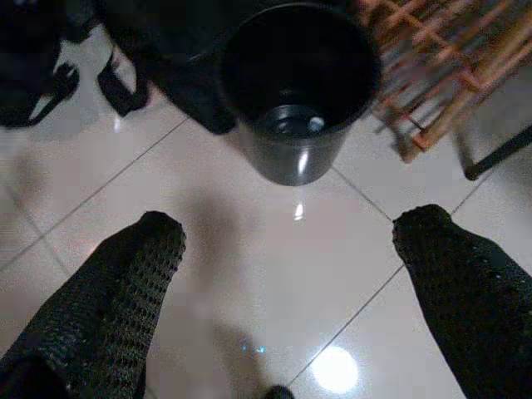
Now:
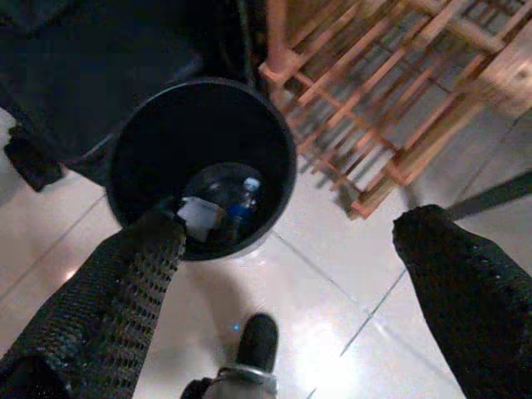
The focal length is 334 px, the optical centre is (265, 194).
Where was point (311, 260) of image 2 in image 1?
[365, 195]
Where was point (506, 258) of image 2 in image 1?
on the gripper
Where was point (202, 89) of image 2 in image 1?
[301, 12]
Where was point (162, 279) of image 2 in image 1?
on the gripper
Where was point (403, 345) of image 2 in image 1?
hidden
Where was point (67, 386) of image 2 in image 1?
on the gripper
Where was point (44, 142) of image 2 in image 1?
[161, 45]
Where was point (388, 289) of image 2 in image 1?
hidden
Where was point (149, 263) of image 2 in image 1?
on the gripper
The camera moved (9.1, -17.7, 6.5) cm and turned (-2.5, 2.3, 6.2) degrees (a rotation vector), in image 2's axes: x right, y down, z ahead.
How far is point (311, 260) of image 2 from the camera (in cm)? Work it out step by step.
Match in image 1: (365, 195)
Lens distortion: small
Without the rotation = (365, 195) rotated by (2.5, -2.3, -6.2) degrees = (349, 171)
Parallax in y = 171 − 260 = -89 px
Pixels from centre = 171 − 194 = -23 px
Depth = (focal length × move down − pixels from centre × move ahead) / parallax = (334 × (-17.7) − (-23) × 6.5) / (-89) = (-5911.8 − (-149.5)) / (-89) = -5762.3 / (-89) = 64.7 cm
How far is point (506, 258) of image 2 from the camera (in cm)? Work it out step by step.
Match in image 1: it moves with the camera, so can't triangulate
Estimated depth ≈ 6.9 cm
